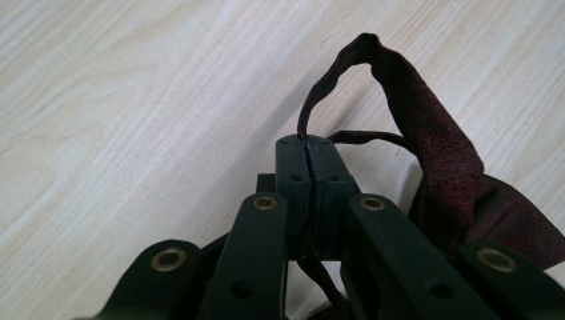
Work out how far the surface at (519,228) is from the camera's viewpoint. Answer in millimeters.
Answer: around 113 mm
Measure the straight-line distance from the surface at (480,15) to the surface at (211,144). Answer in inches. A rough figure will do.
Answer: around 6 in
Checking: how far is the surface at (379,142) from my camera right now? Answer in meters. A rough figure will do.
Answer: around 0.14 m
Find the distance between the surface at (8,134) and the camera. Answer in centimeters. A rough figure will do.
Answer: around 14 cm
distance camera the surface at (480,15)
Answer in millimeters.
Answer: around 150 mm
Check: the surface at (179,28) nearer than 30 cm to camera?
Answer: yes
